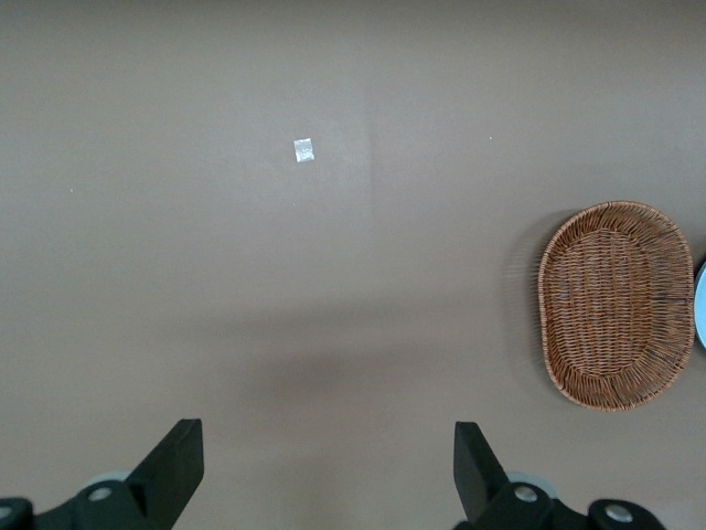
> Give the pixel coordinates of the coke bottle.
coke bottle not visible
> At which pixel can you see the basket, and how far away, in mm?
(x=617, y=304), 630 mm
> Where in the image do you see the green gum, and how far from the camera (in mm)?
not in the image
